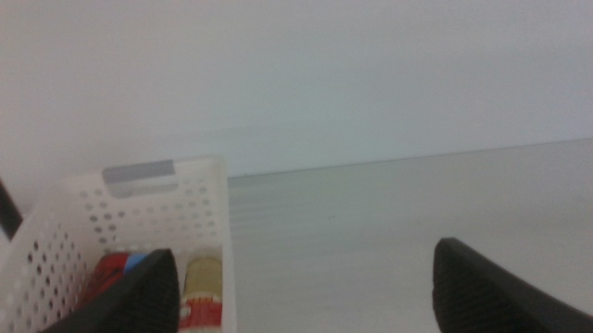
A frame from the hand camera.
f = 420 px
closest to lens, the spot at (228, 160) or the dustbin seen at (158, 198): The dustbin seen at (158, 198).
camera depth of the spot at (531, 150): 0.679 metres.
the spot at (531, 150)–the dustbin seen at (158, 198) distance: 0.576 metres.
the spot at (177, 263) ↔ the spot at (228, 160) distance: 0.196 metres.
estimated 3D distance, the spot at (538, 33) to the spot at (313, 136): 0.333 metres.
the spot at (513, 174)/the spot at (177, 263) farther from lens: The spot at (513, 174).
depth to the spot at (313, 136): 0.627 metres.
